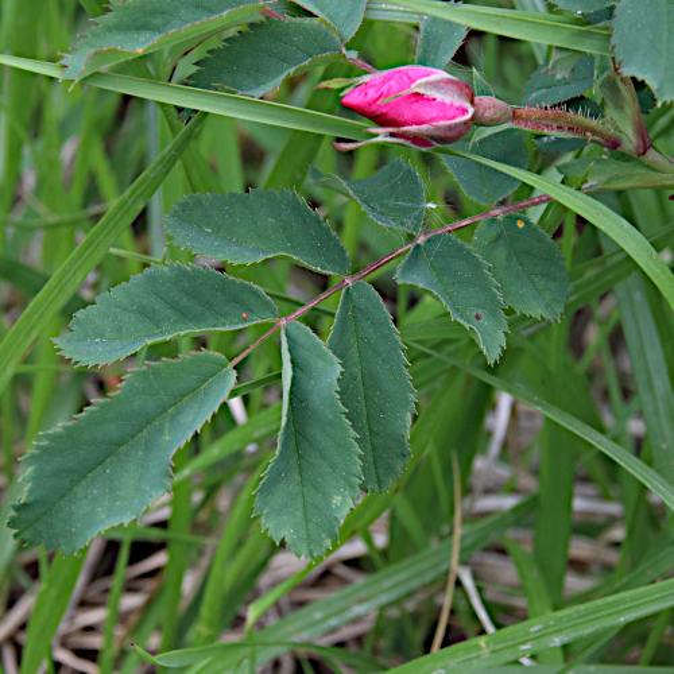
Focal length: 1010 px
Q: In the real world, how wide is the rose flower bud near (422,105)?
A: ~1.0cm
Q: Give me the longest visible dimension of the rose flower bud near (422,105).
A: ~2.2cm
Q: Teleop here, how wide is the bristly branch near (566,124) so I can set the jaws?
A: ~0.3cm
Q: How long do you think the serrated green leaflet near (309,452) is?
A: ~3.1cm
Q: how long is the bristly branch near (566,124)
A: ~1.6cm
